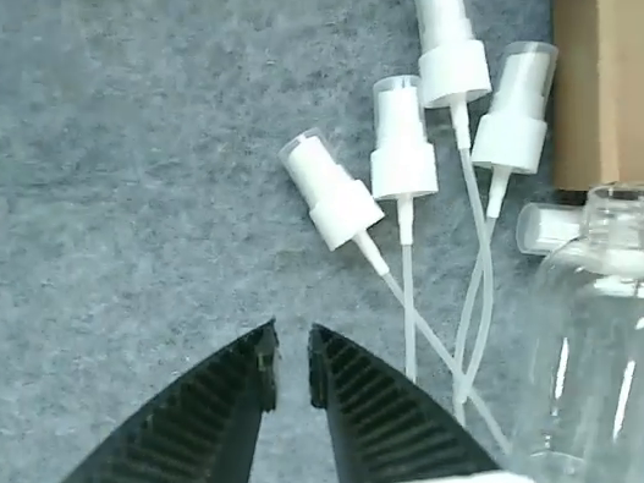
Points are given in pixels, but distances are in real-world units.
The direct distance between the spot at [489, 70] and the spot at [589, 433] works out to 14.3 centimeters.
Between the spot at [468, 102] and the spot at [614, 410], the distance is 12.9 centimeters.
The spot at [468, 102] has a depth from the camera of 21.2 centimeters.
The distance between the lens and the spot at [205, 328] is 22.0 centimeters.
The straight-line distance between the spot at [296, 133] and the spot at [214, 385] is 12.8 centimeters.
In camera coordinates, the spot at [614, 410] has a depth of 21.5 centimeters.
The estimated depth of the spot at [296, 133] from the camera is 21.5 centimeters.
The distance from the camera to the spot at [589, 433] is 21.6 centimeters.
